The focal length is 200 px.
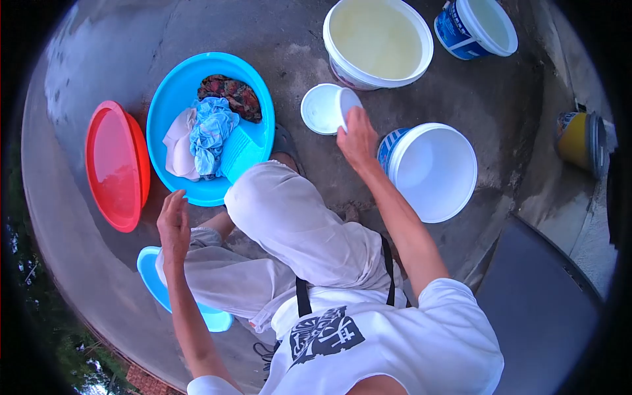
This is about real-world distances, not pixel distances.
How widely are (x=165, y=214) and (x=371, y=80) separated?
0.494m

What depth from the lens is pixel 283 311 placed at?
1.353ft

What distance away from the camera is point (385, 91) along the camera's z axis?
1.969 feet

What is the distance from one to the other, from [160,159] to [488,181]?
1348mm

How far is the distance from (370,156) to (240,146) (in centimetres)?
38.4

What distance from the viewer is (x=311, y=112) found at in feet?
1.947

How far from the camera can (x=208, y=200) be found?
0.578 m

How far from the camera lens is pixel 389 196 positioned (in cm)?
37.2

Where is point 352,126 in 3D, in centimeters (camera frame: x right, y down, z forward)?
(7.5, -14.6, 38.9)

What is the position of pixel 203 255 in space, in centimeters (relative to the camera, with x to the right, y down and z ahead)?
(-25.9, 13.3, 40.4)

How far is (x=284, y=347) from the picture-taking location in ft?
0.926

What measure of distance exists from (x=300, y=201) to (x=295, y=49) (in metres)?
0.559

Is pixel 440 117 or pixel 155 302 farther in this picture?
pixel 155 302

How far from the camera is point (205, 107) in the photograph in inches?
21.58

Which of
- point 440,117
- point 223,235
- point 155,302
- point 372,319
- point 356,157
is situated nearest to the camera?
point 372,319

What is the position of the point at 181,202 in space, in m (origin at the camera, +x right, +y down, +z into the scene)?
(-0.253, 0.008, 0.322)

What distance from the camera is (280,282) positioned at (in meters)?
0.457

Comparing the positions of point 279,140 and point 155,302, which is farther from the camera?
point 155,302

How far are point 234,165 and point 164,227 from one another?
1.109 feet

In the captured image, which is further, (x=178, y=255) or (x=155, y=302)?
(x=155, y=302)

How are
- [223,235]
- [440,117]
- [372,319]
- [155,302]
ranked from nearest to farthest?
[372,319], [223,235], [440,117], [155,302]

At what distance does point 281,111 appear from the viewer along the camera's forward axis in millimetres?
640

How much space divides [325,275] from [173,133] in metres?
0.671
